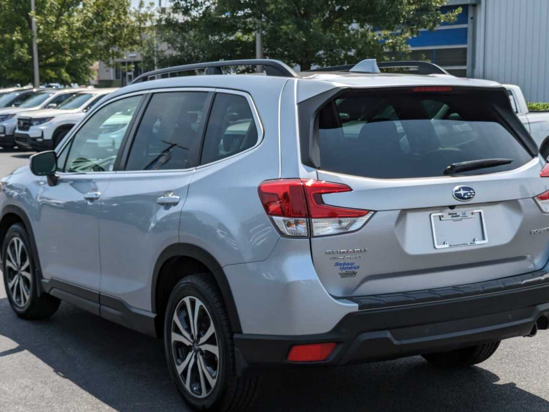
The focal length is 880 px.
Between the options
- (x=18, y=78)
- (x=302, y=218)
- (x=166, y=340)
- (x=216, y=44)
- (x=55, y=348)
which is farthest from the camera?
(x=18, y=78)

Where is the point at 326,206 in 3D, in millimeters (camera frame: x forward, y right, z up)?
(3866, 230, -4)

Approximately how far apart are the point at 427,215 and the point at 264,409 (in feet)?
4.60

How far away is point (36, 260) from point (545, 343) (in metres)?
3.52

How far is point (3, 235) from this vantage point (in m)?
6.84

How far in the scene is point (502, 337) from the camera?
166 inches

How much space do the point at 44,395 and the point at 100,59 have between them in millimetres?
36898

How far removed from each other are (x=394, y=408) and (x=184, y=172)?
1.66m

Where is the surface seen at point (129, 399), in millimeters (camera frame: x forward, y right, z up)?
(4782, -788, -1054)

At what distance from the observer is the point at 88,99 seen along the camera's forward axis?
22.8 metres

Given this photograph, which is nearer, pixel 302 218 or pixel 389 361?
pixel 302 218

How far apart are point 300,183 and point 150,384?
1.82 m

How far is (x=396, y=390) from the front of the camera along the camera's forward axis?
491cm

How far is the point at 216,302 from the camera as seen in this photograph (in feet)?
13.8

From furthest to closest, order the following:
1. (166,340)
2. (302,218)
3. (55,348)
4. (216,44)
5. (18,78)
(18,78) → (216,44) → (55,348) → (166,340) → (302,218)

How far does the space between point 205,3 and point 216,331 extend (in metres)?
22.3

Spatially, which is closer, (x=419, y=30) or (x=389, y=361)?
(x=389, y=361)

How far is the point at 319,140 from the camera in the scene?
4.05 meters

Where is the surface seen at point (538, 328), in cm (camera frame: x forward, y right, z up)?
(444, 134, -62)

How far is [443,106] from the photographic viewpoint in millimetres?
4476

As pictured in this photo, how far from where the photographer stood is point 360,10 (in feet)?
80.1

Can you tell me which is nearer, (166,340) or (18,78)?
(166,340)

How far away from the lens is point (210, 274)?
435cm
